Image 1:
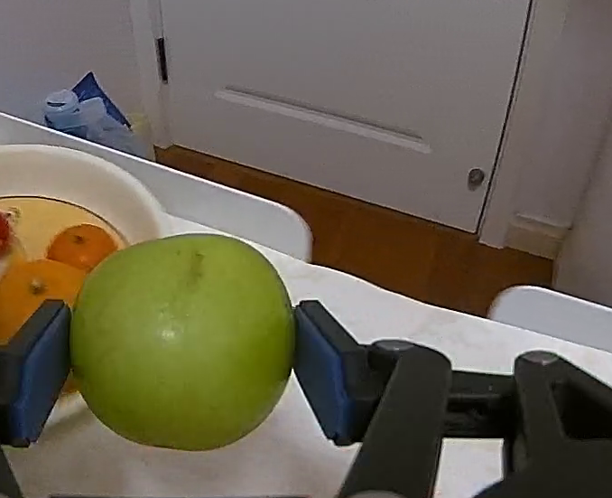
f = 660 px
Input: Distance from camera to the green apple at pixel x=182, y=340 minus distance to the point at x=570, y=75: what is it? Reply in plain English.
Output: Something like -0.99 meters.
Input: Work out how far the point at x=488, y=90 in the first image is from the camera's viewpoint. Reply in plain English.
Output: 1.20 meters.
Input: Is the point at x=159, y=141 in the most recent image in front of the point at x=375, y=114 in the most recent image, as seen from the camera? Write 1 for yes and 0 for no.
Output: 0
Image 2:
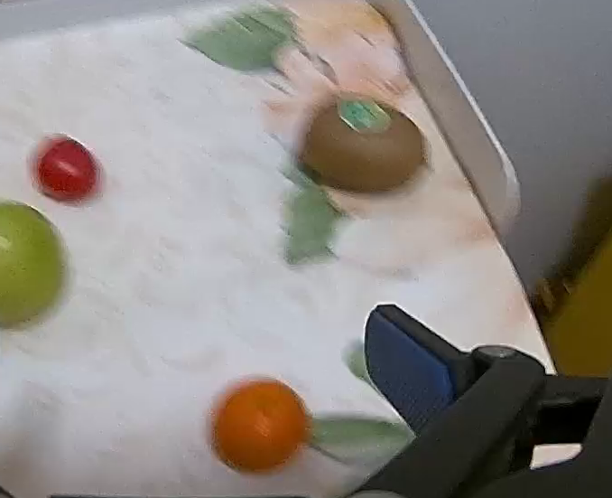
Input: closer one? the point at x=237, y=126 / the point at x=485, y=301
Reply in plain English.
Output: The point at x=485, y=301.
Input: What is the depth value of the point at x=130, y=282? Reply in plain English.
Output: Looks like 0.30 meters.
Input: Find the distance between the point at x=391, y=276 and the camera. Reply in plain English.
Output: 0.31 meters.
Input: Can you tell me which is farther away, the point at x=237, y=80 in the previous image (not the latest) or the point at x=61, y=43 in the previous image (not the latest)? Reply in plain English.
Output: The point at x=237, y=80 in the previous image (not the latest) is the more distant one.
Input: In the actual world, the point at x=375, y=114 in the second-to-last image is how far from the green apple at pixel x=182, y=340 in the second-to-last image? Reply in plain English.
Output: Roughly 1.26 meters.
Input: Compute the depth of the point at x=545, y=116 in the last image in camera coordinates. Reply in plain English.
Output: Somewhere near 0.73 meters.
